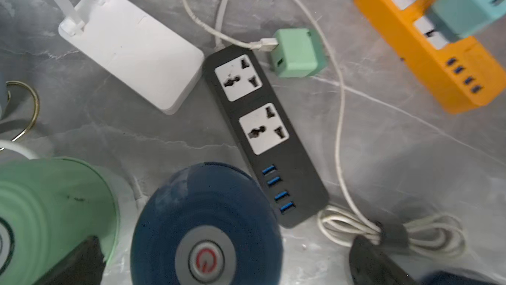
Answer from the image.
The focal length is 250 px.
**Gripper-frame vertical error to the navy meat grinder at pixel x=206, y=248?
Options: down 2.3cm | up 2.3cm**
down 2.3cm

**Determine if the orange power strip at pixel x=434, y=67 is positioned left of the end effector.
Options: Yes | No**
No

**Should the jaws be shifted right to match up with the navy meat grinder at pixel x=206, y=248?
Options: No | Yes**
No

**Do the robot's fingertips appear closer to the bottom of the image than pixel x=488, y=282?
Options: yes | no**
no

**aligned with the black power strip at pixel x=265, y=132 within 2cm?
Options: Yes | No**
No

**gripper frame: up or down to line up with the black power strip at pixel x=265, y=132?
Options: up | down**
down

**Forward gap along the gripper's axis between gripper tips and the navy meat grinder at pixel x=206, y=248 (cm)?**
1.6cm.

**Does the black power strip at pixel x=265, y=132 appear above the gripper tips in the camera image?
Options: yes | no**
yes

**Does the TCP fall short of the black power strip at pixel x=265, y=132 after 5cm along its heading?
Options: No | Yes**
Yes

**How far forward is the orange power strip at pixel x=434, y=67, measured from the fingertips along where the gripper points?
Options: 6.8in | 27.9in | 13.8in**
6.8in

